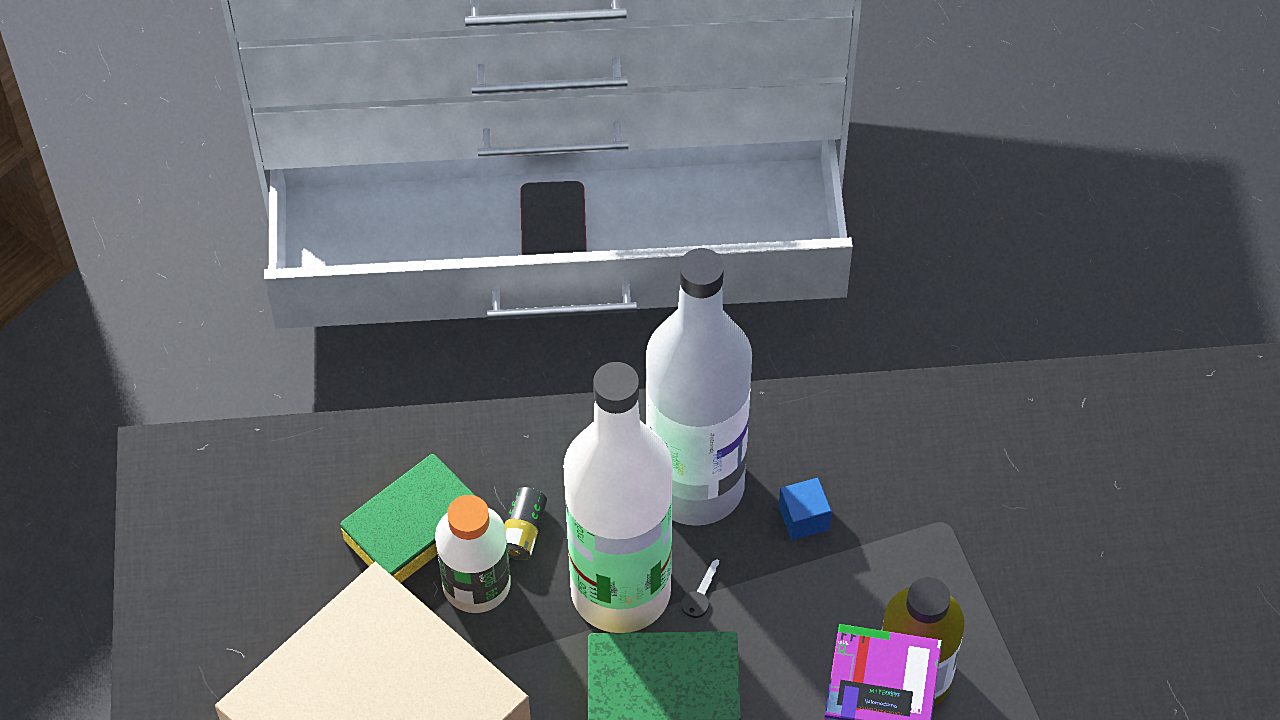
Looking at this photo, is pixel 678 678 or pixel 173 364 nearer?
pixel 678 678

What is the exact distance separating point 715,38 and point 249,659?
1.005m

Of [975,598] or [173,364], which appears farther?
[173,364]

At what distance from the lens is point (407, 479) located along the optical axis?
2.030m

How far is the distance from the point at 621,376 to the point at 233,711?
39.7 centimetres

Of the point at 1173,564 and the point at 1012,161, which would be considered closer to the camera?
the point at 1173,564

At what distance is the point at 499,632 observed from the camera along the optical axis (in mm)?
1991

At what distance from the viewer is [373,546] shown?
2.000 meters

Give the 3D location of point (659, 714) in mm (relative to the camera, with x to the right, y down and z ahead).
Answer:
(14, 256, 1915)

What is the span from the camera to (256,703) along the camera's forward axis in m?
1.905

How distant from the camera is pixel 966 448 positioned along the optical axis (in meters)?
2.073

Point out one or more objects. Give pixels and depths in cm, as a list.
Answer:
- battery (524,522): 201.1 cm
- key (699,596): 200.1 cm

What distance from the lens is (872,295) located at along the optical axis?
306.1cm

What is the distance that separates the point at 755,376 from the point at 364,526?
3.465 feet

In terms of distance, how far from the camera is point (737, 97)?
9.251 feet

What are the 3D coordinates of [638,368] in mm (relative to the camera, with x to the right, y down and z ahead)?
(-2, 10, 3010)

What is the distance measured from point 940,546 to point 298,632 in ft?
1.610

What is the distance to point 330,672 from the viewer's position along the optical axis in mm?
1917
